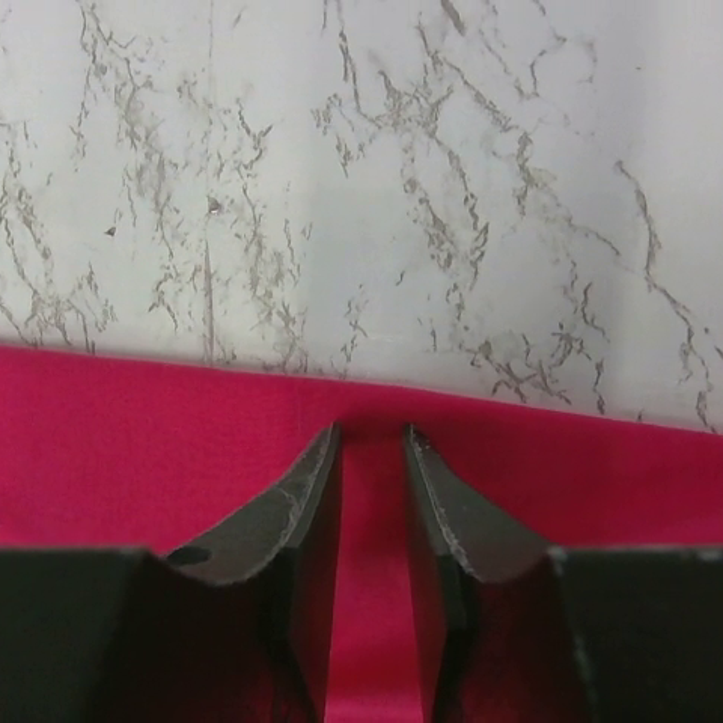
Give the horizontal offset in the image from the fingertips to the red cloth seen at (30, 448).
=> left 10.9 centimetres
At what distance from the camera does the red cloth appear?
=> 18.6 centimetres
